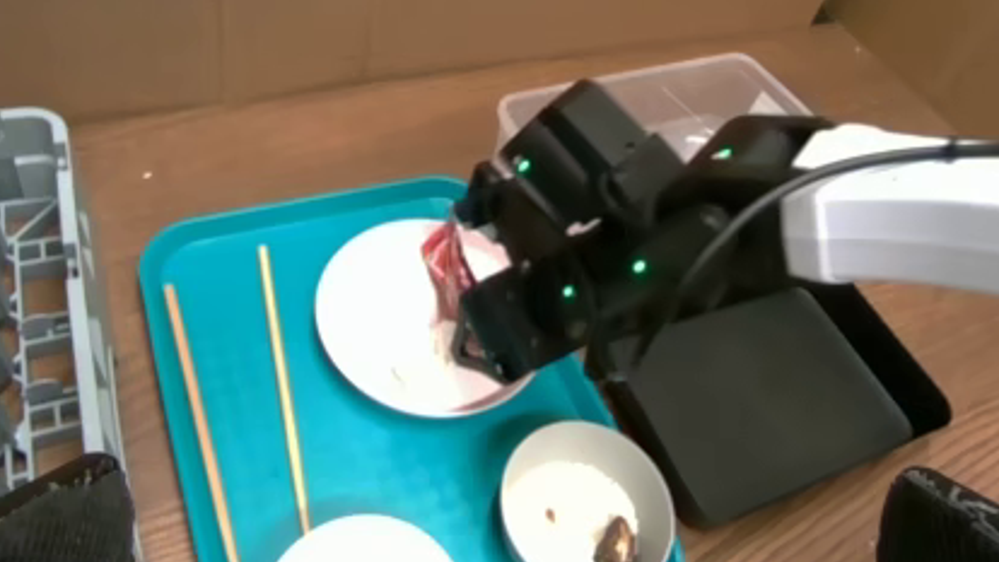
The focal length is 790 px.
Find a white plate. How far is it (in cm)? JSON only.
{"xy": [387, 338], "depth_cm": 61.3}
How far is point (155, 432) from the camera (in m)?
0.534
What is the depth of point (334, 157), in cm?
74.2
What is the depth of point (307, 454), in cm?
54.5
